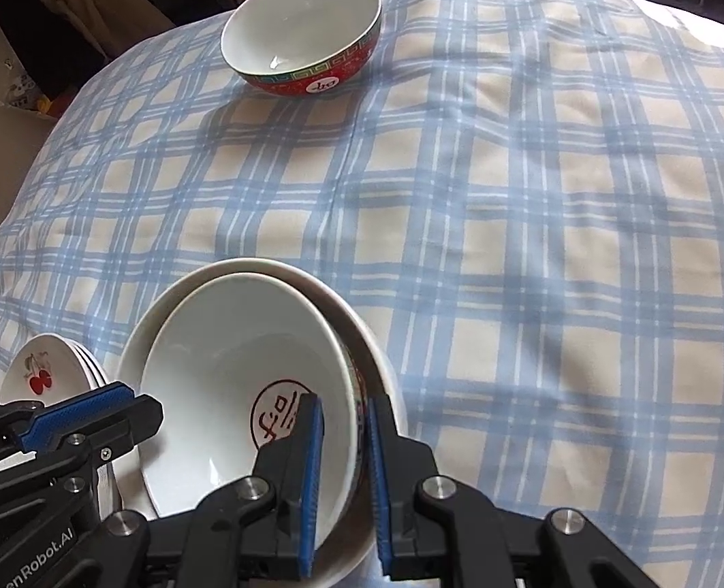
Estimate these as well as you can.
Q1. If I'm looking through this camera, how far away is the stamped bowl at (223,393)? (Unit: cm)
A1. I'd say 15.8 cm.

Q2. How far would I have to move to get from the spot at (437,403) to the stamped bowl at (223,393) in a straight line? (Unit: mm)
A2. Approximately 90 mm.

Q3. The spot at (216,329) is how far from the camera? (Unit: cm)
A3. 15.1 cm from the camera.

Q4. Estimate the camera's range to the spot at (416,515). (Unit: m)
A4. Close to 0.073 m.

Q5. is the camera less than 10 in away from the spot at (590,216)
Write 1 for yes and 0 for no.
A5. 1

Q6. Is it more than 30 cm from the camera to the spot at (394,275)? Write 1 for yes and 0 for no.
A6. 0

